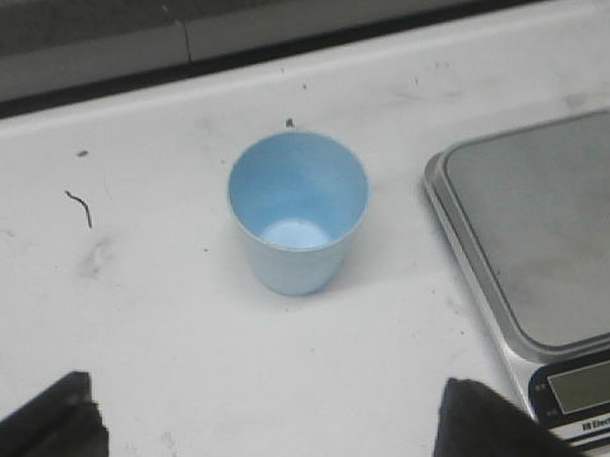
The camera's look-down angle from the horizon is 60°.
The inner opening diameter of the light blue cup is 7.2 centimetres.
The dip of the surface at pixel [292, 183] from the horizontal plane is 82°.
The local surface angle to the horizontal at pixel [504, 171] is 3°.
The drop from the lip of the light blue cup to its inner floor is 7.5 centimetres.
